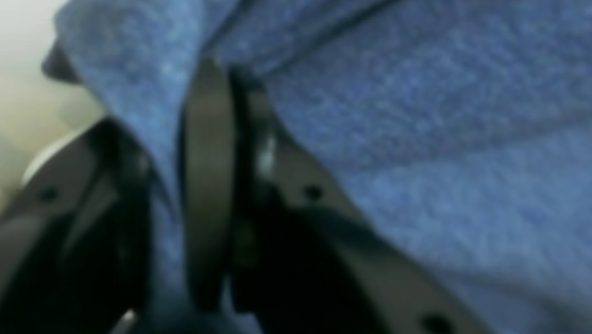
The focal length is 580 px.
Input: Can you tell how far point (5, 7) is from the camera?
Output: Maybe 53.4 cm.
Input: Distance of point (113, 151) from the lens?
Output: It's 9.6 cm away.
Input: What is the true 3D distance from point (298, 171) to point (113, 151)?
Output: It's about 3.2 cm.
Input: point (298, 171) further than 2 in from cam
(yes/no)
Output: yes
